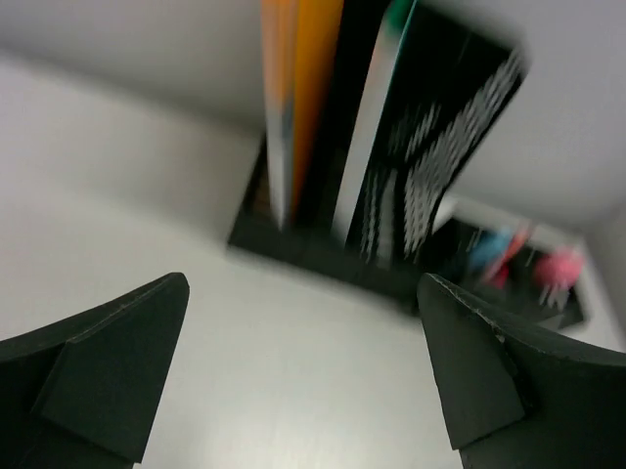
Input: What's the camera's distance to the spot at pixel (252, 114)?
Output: 0.620 m
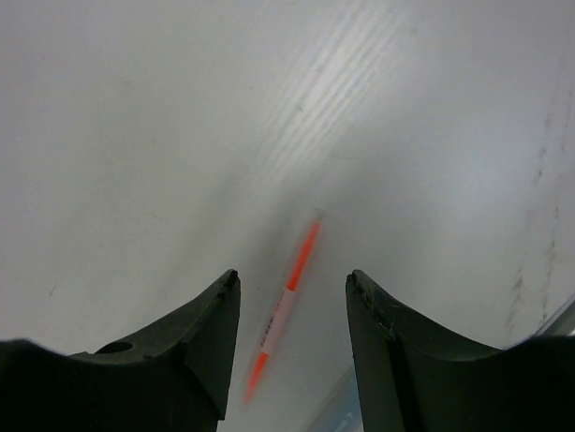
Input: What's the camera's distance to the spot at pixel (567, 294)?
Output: 0.217 m
